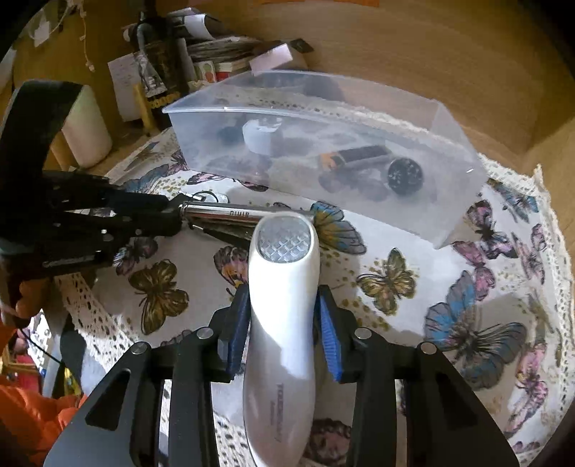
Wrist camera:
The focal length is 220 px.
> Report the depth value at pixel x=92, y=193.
13.0 cm.
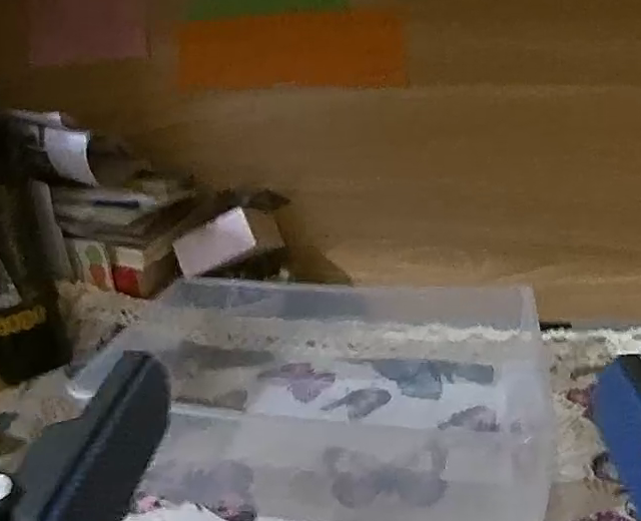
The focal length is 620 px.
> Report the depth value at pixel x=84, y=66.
55.6 cm.
